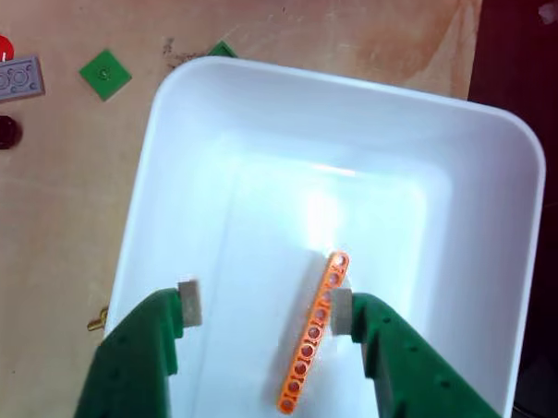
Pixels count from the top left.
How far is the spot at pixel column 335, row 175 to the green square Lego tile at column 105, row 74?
Just about 201 mm.

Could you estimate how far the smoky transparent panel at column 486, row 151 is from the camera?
I don't see the smoky transparent panel anywhere in the frame.

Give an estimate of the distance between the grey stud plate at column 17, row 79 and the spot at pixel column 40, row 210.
Roughly 107 mm.

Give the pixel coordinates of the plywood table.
column 66, row 176

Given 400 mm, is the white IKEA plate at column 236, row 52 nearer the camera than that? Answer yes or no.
I can't find the white IKEA plate in this picture.

